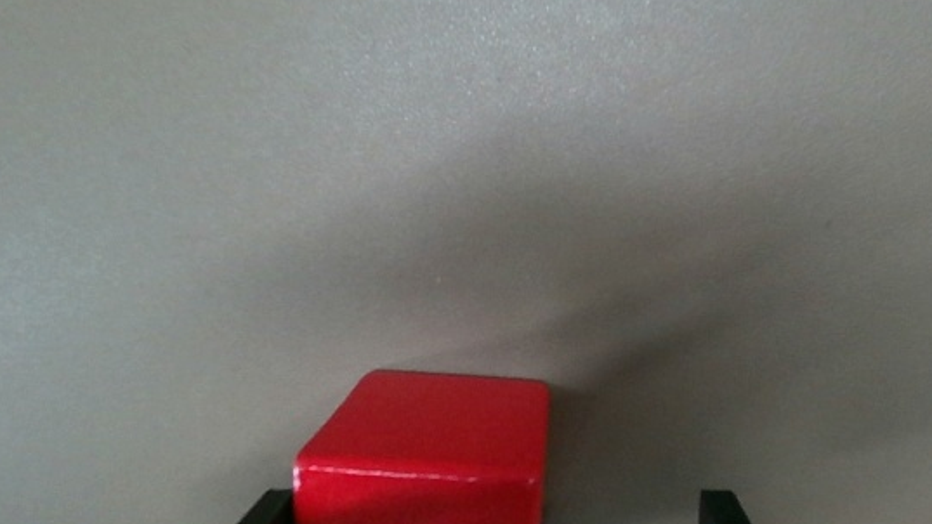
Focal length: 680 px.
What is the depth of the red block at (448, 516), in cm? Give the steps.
Actual size ≈ 4.8 cm
Endpoints: (295, 516), (538, 516)
Apparent size = 538 − 295 = 243 px
Distance from the camera = focal length × actual size / apparent size = 680 × 4.8 / 243 = 13.4 cm
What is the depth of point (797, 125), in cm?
16.4
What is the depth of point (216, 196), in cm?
17.1
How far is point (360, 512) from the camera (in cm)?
13.0
